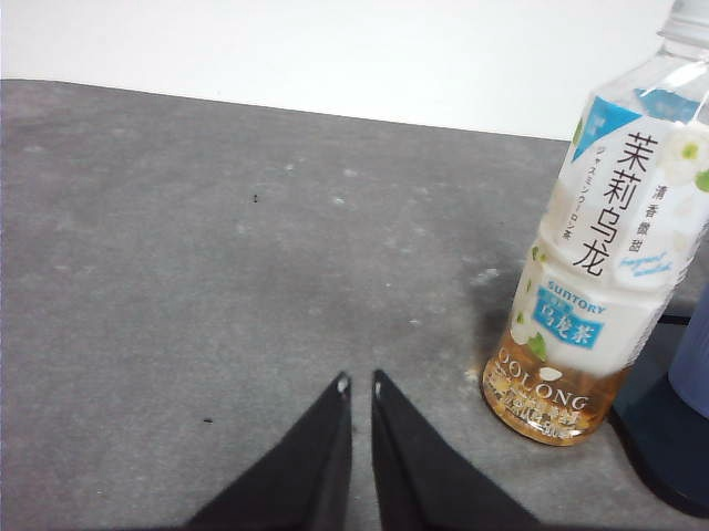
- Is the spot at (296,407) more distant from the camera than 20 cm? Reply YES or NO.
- YES
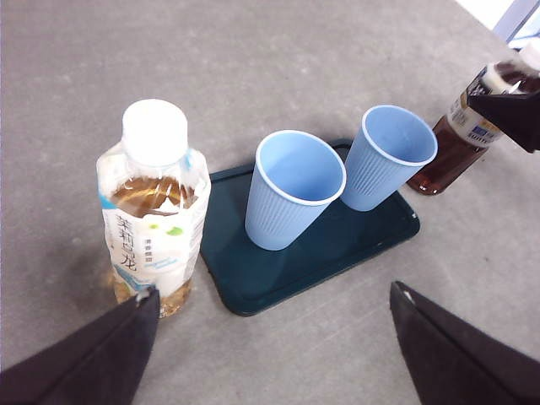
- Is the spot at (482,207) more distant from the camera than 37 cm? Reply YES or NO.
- YES
